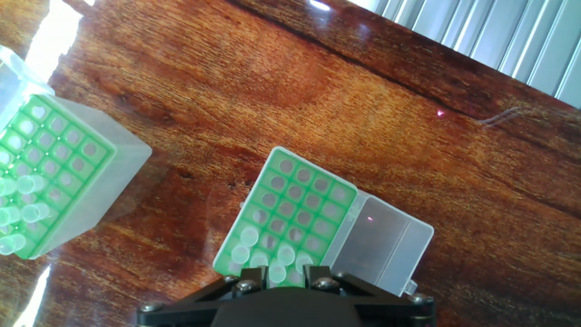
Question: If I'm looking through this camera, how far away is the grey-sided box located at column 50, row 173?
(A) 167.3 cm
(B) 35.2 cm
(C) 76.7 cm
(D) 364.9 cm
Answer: (B)

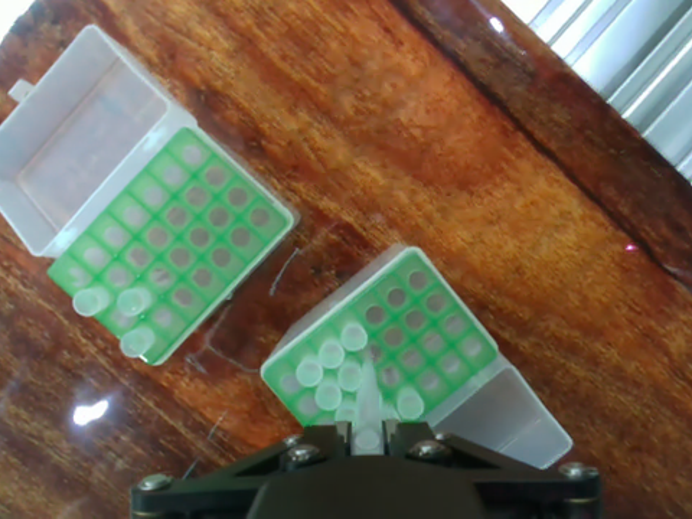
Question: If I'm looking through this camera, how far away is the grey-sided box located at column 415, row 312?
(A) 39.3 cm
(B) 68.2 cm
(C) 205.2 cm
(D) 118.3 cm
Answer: (A)

